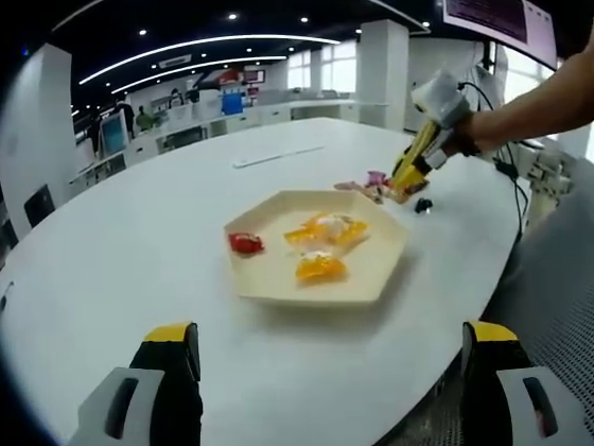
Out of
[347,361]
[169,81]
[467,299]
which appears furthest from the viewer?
[169,81]

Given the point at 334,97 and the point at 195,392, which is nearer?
the point at 195,392

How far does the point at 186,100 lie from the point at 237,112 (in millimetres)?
3943

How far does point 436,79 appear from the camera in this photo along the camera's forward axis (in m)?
0.225

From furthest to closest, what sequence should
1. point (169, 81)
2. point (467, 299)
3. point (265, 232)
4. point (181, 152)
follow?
point (169, 81)
point (181, 152)
point (265, 232)
point (467, 299)

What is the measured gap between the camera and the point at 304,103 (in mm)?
2883

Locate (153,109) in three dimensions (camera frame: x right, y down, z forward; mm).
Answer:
(-4083, -3124, 4684)

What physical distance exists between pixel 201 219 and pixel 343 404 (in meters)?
0.341

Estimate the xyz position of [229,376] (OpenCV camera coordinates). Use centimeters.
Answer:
(-6.0, 12.5, 14.9)

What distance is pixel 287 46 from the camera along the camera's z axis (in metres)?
4.839

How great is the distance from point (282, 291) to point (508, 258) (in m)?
0.326

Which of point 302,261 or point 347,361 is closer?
point 347,361

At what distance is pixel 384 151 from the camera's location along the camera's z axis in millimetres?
633

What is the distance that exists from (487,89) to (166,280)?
4.383 meters

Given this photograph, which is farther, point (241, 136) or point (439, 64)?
point (439, 64)

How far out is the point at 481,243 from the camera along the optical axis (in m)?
0.251

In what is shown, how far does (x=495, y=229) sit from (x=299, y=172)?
424mm

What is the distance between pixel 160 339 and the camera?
0.261 ft

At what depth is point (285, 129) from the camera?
3.258 feet

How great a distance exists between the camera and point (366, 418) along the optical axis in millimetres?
110

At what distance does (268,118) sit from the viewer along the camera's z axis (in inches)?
97.61

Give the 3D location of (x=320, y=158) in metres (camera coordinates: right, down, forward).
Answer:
(0.061, -0.171, 0.576)

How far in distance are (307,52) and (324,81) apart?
112.2cm
